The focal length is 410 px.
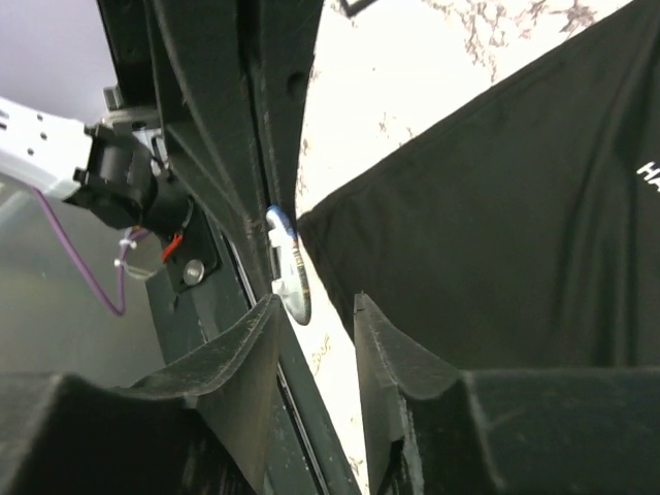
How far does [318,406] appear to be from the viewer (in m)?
0.37

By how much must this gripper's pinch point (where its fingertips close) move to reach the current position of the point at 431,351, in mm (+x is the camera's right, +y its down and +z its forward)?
(89, 65, 190)

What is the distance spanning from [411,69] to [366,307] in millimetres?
376

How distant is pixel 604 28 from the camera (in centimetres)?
35.1

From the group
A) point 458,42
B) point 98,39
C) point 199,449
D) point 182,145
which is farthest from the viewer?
point 98,39

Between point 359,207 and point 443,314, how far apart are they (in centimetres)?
13.3

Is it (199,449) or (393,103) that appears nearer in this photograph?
(199,449)

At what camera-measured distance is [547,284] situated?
0.32 metres

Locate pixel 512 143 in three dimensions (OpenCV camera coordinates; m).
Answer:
(0.159, -0.094, 0.358)

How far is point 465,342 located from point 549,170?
0.526 ft

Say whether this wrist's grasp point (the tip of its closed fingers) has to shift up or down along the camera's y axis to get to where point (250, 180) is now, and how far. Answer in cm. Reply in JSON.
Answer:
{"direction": "up", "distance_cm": 4.3}

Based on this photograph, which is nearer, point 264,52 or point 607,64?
point 264,52

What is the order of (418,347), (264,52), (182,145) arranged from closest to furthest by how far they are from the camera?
1. (418,347)
2. (264,52)
3. (182,145)

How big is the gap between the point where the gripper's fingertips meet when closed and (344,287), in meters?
0.24

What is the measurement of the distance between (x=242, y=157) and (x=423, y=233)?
0.26 m

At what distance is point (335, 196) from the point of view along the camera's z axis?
0.42 m

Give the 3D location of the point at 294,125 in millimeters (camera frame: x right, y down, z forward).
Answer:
(-13, -42, 137)

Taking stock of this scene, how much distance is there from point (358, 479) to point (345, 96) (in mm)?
385

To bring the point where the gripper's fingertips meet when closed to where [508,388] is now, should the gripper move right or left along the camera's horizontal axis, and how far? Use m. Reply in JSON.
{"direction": "right", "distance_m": 0.021}

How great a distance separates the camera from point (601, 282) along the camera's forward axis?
298 millimetres

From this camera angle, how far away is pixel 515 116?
364 millimetres

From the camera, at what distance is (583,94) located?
0.34 meters

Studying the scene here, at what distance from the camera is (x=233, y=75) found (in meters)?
0.12

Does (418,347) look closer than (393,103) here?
Yes

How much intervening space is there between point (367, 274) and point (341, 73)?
24.5cm

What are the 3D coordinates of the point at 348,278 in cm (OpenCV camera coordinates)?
(1.5, 2.8, 38.9)

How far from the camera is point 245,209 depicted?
0.14 metres
